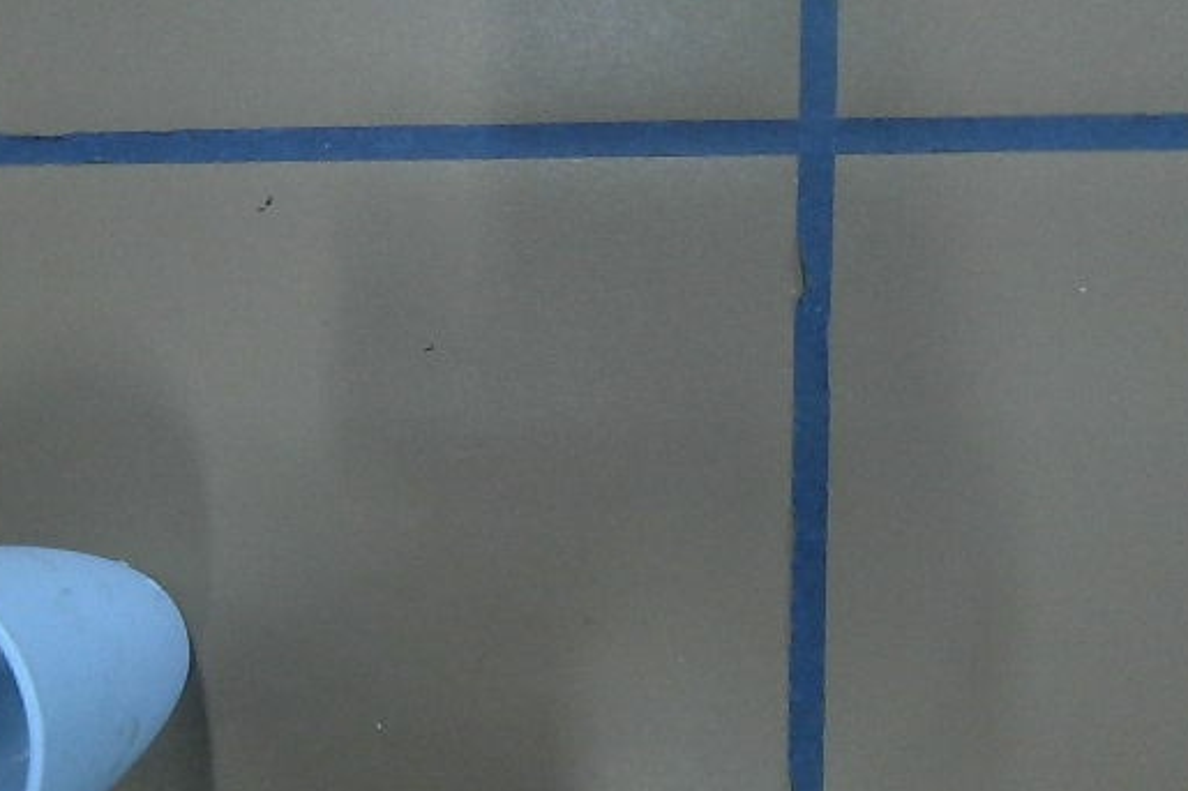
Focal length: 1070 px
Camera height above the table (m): 0.306
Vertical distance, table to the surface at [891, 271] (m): 0.000
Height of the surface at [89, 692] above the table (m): 0.079
